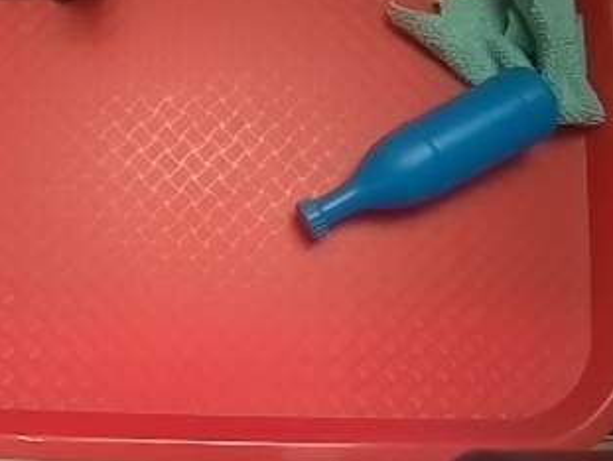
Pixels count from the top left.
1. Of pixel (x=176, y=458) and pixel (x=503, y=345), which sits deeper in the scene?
pixel (x=503, y=345)
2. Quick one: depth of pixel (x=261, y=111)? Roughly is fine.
0.30 metres
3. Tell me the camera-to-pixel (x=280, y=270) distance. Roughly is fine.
0.29 metres
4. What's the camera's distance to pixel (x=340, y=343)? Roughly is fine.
0.29 metres
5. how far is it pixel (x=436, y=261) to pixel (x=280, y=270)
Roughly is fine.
0.07 metres
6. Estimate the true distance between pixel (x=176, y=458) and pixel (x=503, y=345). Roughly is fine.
0.15 metres
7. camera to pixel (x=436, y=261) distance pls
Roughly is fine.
0.30 metres
